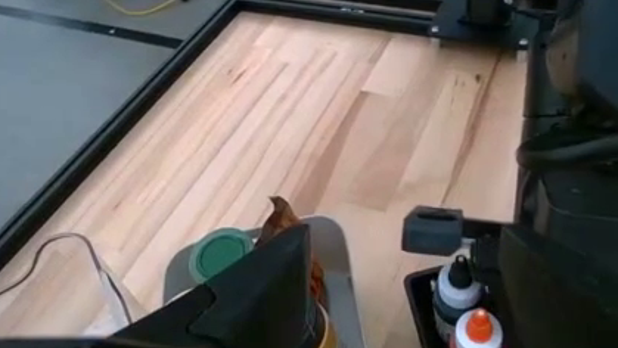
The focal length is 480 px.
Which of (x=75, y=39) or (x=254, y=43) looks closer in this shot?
(x=254, y=43)

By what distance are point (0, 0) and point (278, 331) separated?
347.1cm

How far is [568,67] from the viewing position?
0.181 meters

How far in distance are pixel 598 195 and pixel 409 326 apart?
22.4 centimetres

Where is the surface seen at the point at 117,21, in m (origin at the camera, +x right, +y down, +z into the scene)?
(-0.963, -0.775, 2.524)

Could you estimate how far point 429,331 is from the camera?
1.109ft

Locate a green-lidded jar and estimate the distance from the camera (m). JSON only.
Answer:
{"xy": [217, 255], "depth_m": 0.328}

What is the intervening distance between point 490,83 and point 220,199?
32.6cm

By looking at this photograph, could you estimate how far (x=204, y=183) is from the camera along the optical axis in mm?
525

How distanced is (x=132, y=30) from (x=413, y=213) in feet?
8.082

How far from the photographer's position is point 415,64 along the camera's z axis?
574 millimetres

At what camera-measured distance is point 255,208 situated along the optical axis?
49.0cm

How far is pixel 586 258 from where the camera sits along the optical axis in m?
0.081

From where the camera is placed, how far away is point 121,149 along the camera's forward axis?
58.7 centimetres

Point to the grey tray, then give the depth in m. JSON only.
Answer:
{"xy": [334, 295], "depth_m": 0.409}

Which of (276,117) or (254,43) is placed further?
(254,43)

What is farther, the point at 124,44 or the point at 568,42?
the point at 124,44

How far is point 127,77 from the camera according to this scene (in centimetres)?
219.7

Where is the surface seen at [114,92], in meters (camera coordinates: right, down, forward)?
(-0.826, -0.352, 2.144)
